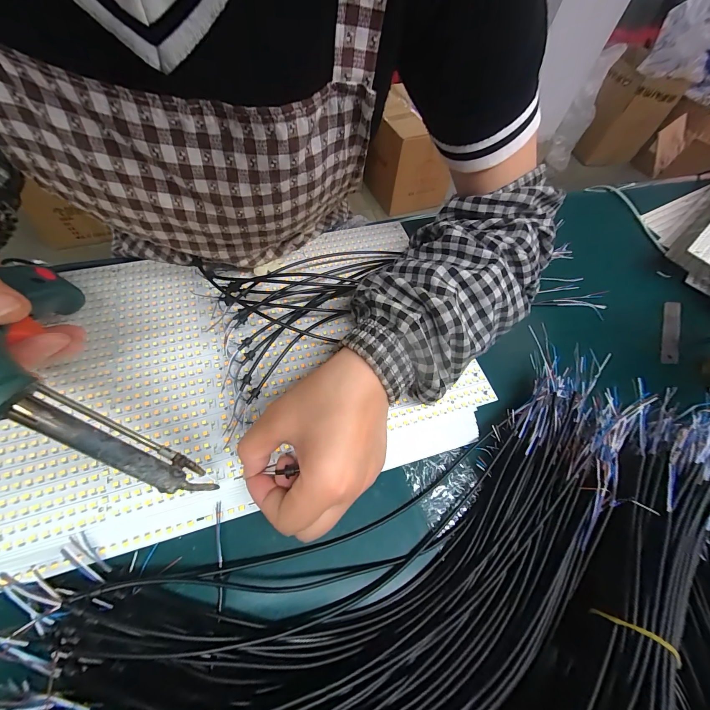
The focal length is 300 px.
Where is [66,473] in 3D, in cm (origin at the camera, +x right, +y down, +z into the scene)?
(-19.9, 8.2, 20.6)

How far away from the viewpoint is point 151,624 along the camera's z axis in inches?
7.20

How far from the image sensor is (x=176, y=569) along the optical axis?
19.9 cm

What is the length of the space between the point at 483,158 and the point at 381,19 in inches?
4.34

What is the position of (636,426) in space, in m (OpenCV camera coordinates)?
(0.210, 0.053, 0.223)

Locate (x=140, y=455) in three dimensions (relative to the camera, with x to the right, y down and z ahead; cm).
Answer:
(-11.7, 5.5, 16.2)

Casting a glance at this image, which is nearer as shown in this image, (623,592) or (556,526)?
(623,592)

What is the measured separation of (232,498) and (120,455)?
8.7 cm

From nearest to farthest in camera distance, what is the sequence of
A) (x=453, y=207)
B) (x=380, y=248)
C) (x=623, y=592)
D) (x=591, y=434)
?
1. (x=623, y=592)
2. (x=591, y=434)
3. (x=453, y=207)
4. (x=380, y=248)

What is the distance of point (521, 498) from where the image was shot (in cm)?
22.0

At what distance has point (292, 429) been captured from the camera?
180 mm

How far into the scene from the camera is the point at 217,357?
257 mm

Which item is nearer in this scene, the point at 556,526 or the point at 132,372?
the point at 556,526

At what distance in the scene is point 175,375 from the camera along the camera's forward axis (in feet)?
0.808

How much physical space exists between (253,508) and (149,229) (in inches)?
8.69

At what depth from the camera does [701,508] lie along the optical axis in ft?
0.631

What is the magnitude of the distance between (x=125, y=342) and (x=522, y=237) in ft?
1.120

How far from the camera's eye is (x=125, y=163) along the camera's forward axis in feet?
0.599

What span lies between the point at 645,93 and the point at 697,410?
2.178m

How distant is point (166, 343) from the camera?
259 millimetres

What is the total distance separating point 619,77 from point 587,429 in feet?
7.747

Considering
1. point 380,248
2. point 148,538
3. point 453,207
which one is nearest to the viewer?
point 148,538

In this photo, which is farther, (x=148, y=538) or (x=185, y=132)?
(x=148, y=538)
